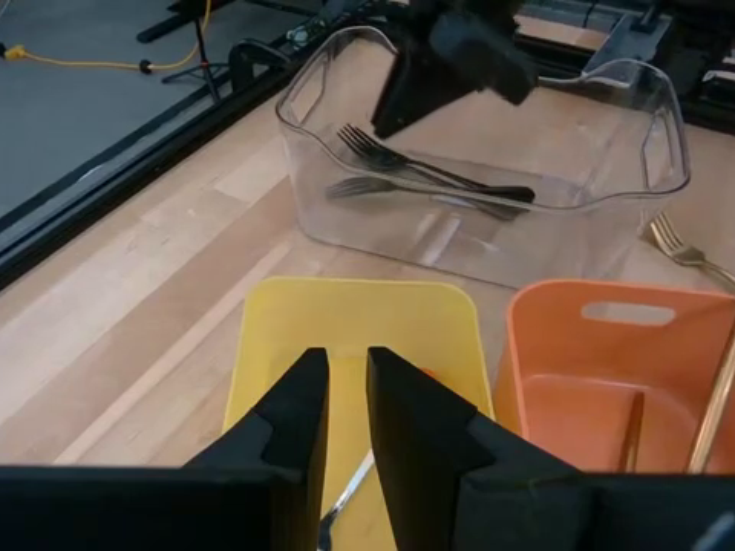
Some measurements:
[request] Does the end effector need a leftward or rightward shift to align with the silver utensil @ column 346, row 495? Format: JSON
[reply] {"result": "right"}
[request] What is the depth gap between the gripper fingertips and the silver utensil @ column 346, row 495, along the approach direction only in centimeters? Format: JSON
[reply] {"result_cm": 11.5}
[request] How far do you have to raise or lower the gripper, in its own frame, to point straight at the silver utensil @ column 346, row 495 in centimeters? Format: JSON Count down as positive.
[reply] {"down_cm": 14.5}
